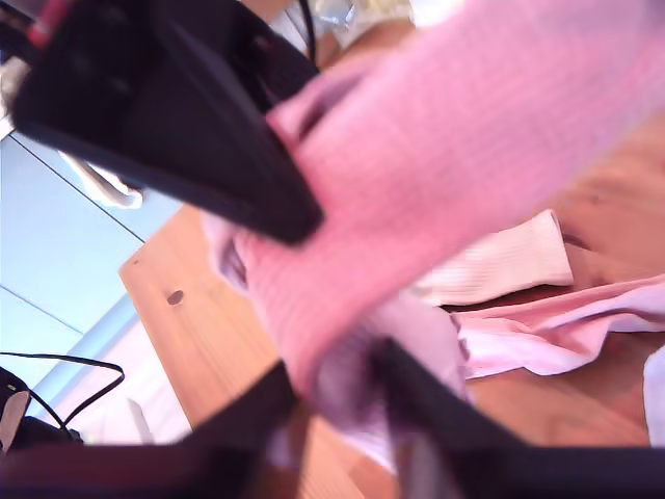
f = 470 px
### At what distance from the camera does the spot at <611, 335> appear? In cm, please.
29.5

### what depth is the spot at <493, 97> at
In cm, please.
8.3

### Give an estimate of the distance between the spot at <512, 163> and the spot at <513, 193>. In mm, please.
5

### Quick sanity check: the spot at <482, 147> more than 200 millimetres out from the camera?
No

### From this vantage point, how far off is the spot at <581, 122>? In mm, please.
82

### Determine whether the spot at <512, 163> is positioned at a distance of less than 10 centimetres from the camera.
Yes

